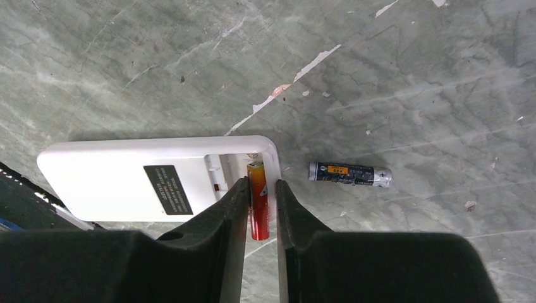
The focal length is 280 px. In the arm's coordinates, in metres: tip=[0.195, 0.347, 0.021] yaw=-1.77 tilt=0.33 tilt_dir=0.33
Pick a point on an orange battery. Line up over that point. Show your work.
Orange battery: at (259, 211)
Spot straight below the gripper: (262, 184)
Error right in the image ≈ 0.000 m
Error up in the image ≈ -0.011 m
Image right, in the arm's axes = (cos(yaw), sin(yaw)) = (cos(-1.77), sin(-1.77)) = (-0.198, -0.980)
Image up, in the arm's axes = (-sin(yaw), cos(yaw)) = (0.980, -0.198)
Move = error right · image right + error up · image up = 0.000 · (-0.198, -0.980) + (-0.011) · (0.980, -0.198) = (-0.011, 0.002) m
Target = tip + move = (0.195, 0.347) + (-0.011, 0.002) = (0.184, 0.349) m
Length of the move = √((-0.011)² + 0.002²) = 0.011 m
Lined up already (within 0.02 m)? 0.011 < 0.02, so yes
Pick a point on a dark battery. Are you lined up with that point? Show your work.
Dark battery: at (345, 173)
Spot straight below the gripper: (262, 184)
Error right in the image ≈ 0.043 m
Error up in the image ≈ 0.011 m
Image right, in the arm's axes = (cos(yaw), sin(yaw)) = (cos(-1.77), sin(-1.77)) = (-0.198, -0.980)
Image up, in the arm's axes = (-sin(yaw), cos(yaw)) = (0.980, -0.198)
Move = error right · image right + error up · image up = 0.043 · (-0.198, -0.980) + 0.011 · (0.980, -0.198) = (0.002, -0.044) m
Target = tip + move = (0.195, 0.347) + (0.002, -0.044) = (0.197, 0.303) m
Length of the move = √(0.002² + (-0.044)²) = 0.044 m
Lined up (within 0.02 m)? 0.044 ≥ 0.02, so no
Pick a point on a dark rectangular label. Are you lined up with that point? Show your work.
Dark rectangular label: at (162, 176)
Spot straight below the gripper: (262, 184)
Error right in the image ≈ -0.052 m
Error up in the image ≈ 0.006 m
Image right, in the arm's axes = (cos(yaw), sin(yaw)) = (cos(-1.77), sin(-1.77)) = (-0.198, -0.980)
Image up, in the arm's axes = (-sin(yaw), cos(yaw)) = (0.980, -0.198)
Move = error right · image right + error up · image up = -0.052 · (-0.198, -0.980) + 0.006 · (0.980, -0.198) = (0.016, 0.050) m
Target = tip + move = (0.195, 0.347) + (0.016, 0.050) = (0.211, 0.397) m
Length of the move = √(0.016² + 0.050²) = 0.052 m
Lined up (within 0.02 m)? 0.052 ≥ 0.02, so no
